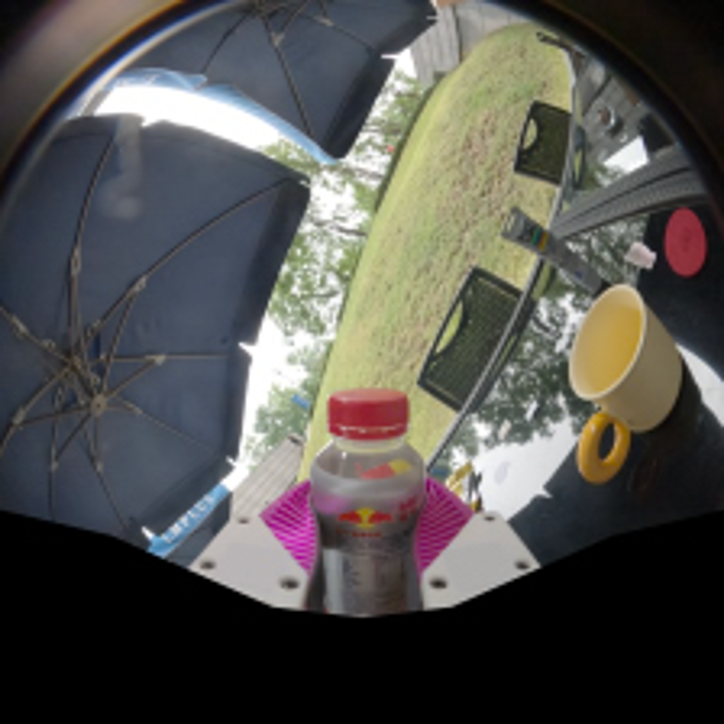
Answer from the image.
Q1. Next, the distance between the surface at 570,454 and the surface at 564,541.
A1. 0.101 meters

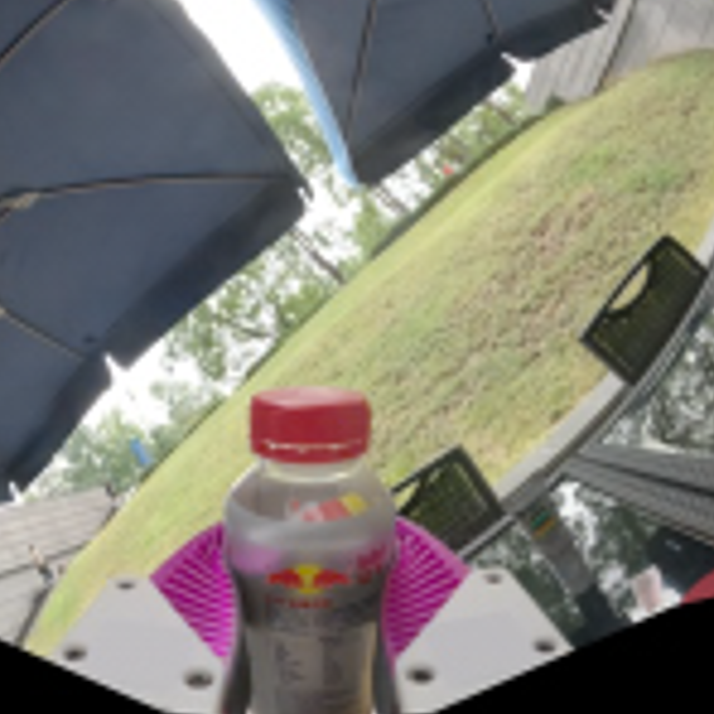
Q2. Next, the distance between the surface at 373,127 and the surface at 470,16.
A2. 0.826 meters

